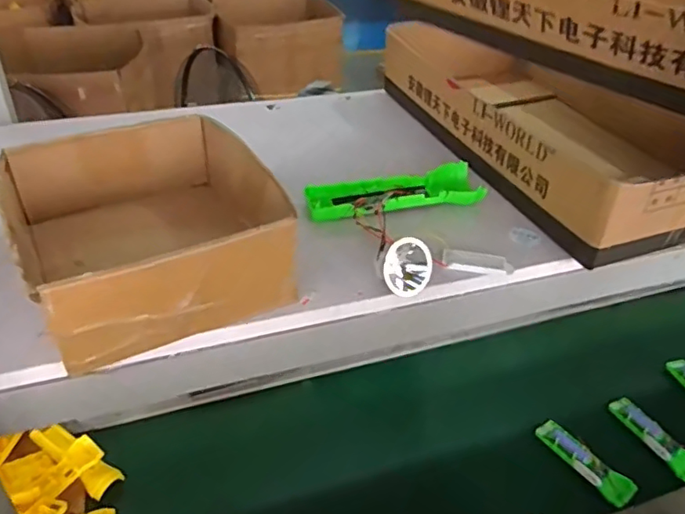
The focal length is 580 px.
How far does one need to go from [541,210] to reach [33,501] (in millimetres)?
780

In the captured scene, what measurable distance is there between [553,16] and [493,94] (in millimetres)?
351

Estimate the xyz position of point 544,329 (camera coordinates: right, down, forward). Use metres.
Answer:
(0.413, 0.148, 1.195)

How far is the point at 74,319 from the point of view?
34.5cm

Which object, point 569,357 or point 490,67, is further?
point 569,357

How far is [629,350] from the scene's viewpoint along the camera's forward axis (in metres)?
1.156

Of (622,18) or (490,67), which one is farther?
(490,67)

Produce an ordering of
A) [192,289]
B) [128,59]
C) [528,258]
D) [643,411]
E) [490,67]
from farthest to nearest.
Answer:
[128,59] > [643,411] > [490,67] > [528,258] > [192,289]

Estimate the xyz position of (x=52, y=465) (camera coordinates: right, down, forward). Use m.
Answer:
(-0.449, 0.323, 0.902)

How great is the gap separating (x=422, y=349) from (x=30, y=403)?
34.80 inches

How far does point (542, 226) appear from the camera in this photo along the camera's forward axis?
0.520 metres

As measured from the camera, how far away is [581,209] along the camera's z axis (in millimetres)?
469

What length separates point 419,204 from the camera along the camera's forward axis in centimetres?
52.8

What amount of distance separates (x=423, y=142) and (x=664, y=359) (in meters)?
0.814

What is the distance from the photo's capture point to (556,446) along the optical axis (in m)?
0.985

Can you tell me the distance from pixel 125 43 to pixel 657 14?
268.7 cm

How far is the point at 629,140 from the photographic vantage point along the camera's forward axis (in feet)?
2.559

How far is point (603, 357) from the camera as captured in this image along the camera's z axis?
3.751 ft

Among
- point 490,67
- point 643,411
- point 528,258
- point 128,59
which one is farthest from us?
point 128,59

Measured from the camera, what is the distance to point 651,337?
121.1cm

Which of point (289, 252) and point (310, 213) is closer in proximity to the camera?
point (289, 252)

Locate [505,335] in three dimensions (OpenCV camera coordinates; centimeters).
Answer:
(33.3, 16.0, 118.8)

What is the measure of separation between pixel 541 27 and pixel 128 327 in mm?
368
